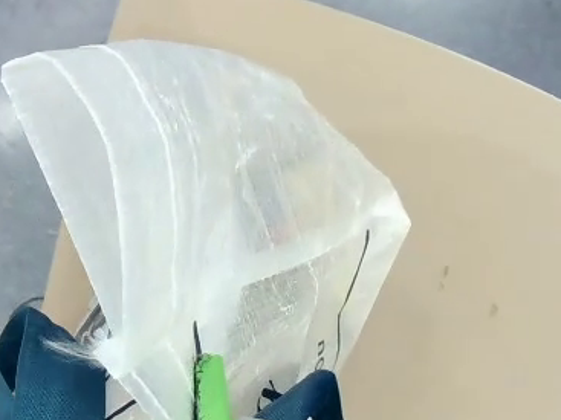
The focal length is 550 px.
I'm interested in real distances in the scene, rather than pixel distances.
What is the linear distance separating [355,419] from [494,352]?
13.9cm

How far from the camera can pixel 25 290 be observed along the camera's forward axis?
1.37m

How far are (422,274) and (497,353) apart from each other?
0.351 feet

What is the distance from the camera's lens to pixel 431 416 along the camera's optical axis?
46.9cm

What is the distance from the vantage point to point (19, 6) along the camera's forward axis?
128.1cm

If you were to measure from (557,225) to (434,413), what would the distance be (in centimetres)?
20.0

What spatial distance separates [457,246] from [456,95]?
12.5cm

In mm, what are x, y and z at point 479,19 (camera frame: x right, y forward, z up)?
(514, 1301, 487)

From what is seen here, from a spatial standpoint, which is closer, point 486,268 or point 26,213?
point 486,268

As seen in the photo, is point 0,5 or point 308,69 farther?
point 0,5

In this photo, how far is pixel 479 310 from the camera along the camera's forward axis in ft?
1.50

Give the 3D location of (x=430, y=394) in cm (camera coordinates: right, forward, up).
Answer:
(13.7, 46.6, -16.2)

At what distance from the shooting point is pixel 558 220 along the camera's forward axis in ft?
1.48

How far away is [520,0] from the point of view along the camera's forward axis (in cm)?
129.6

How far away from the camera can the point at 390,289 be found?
0.45 m

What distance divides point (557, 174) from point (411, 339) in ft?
0.63

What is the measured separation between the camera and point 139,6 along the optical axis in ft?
1.38

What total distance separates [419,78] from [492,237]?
0.15 m

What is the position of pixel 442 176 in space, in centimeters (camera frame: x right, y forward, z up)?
(13.4, 44.5, 2.9)

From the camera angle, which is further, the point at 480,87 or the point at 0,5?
the point at 0,5

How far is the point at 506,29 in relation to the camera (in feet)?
4.29
